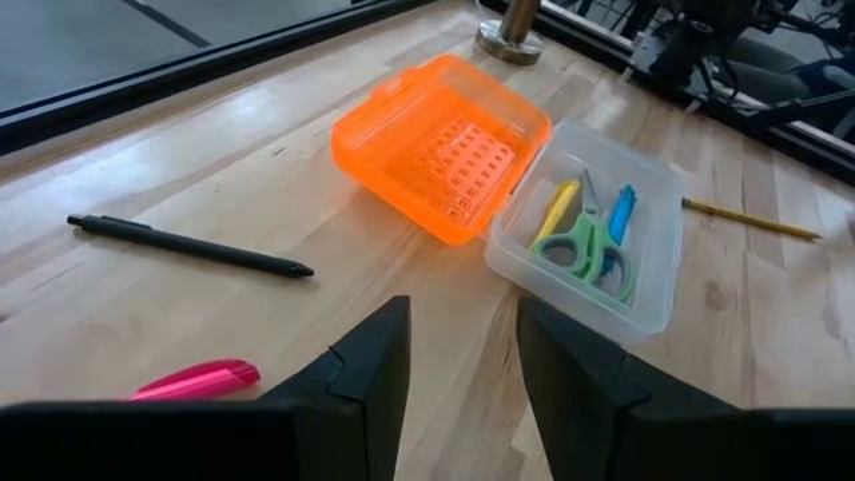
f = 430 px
Operator: Based on this photo, does the end effector appear left of the blue pen at (621, 213)? Return a boolean.
Robot: true
Operator: Which way does the orange lid at (444, 135) have to go in the picture to reach the green-handled scissors at (589, 241)? Up or down?
Robot: down
Operator: In this view, are the fingertips located to the right of the green-handled scissors at (589, 241)? Return a boolean.
Robot: false
Operator: Toward the blue pen at (621, 213), how far does the orange lid at (444, 135) need to go in each camera direction: left/right, up/down, forward/back? No need to be exact.
Robot: right: 16 cm, down: 7 cm and back: 2 cm
